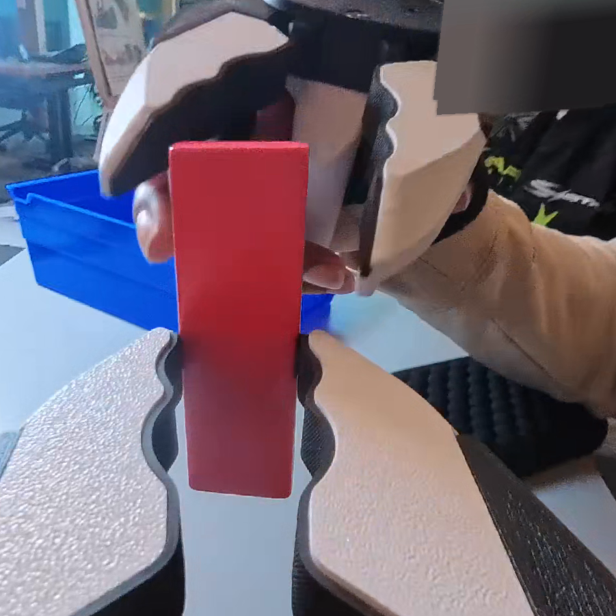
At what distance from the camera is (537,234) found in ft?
1.270

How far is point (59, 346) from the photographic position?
46.0 cm

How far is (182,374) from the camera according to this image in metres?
0.133

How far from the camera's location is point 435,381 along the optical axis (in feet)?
1.485

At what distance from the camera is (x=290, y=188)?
118 mm
